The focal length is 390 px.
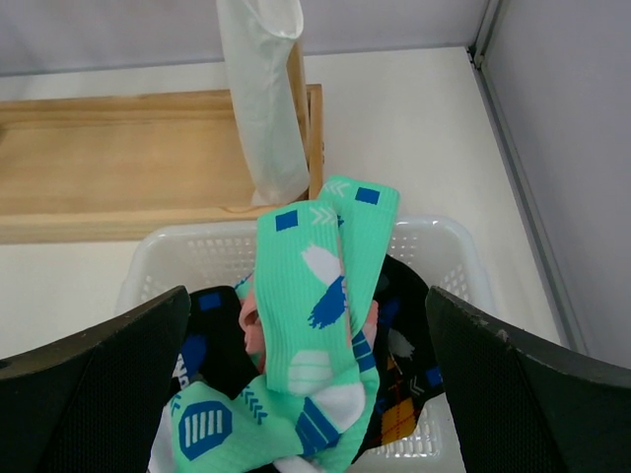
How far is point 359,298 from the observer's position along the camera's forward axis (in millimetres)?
354

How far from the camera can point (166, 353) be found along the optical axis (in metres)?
0.125

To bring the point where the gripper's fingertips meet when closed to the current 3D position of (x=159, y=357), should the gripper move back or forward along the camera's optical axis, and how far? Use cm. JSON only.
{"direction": "back", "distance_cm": 3.0}

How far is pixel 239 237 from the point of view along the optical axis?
1.350 feet

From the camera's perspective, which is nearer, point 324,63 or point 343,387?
point 343,387

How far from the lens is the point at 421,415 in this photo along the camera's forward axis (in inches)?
15.72

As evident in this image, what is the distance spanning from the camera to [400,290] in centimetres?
41.7

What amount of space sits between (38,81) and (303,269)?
0.708m

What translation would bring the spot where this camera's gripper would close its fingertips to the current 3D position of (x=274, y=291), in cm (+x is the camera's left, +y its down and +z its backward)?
(3.3, 2.6, -20.0)

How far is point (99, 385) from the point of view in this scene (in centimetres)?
8.6

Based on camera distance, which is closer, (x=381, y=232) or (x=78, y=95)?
(x=381, y=232)

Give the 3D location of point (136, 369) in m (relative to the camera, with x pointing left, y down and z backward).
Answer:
(0.048, 0.035, -0.103)

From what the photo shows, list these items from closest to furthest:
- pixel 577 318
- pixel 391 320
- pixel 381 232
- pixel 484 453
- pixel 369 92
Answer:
pixel 484 453, pixel 381 232, pixel 391 320, pixel 577 318, pixel 369 92

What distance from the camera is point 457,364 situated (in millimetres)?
117

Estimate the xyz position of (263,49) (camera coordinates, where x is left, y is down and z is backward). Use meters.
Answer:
(0.037, -0.135, -0.273)

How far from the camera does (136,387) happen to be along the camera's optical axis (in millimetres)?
104

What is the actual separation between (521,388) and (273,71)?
0.897 ft

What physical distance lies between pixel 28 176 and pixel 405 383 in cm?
62.5

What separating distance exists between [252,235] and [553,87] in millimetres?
436

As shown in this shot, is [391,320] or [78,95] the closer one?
[391,320]

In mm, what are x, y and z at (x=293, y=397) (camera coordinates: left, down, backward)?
(20, 147, -359)

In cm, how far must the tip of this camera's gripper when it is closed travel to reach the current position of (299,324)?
20.1

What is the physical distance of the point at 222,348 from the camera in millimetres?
387

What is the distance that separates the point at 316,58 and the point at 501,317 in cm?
53.4

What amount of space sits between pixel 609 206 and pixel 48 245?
0.701 meters

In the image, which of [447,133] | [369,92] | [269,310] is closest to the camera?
[269,310]

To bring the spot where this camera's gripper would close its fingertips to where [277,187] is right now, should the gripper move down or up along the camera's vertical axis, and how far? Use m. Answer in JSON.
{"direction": "up", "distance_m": 0.079}
